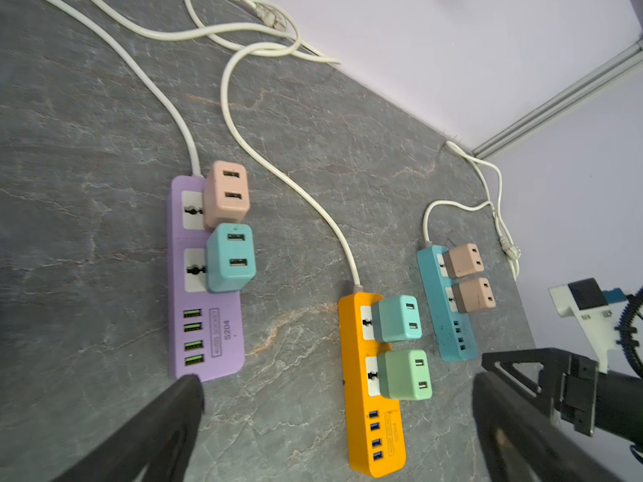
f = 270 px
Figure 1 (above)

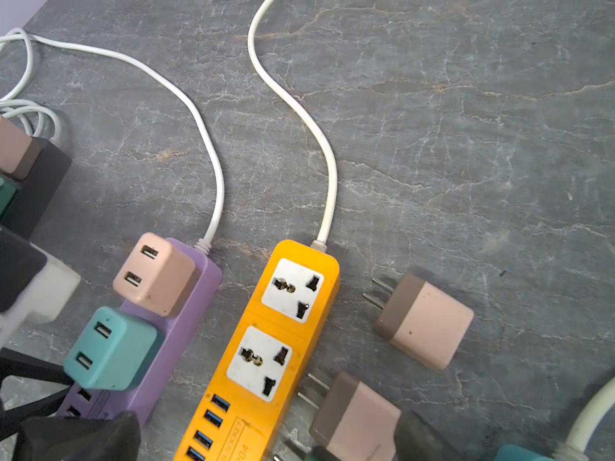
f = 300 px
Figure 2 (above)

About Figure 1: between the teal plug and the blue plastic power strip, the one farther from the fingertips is the blue plastic power strip.
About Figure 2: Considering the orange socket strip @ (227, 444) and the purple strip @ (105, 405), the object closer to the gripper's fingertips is the orange socket strip.
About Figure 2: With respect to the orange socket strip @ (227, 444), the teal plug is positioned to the left in the frame.
